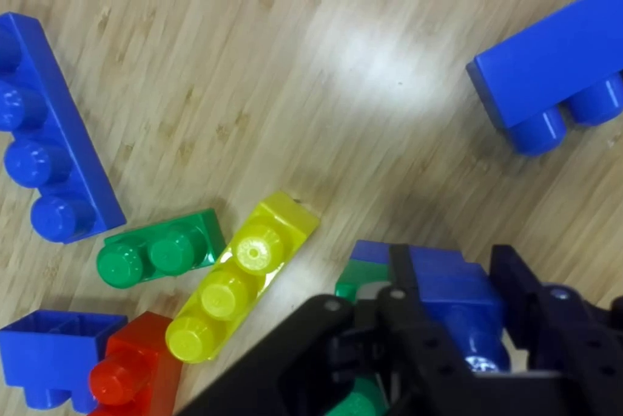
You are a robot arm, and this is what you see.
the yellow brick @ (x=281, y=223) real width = 1 inch
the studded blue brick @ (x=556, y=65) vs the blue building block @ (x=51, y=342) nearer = the studded blue brick
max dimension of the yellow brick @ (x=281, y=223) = 4 inches
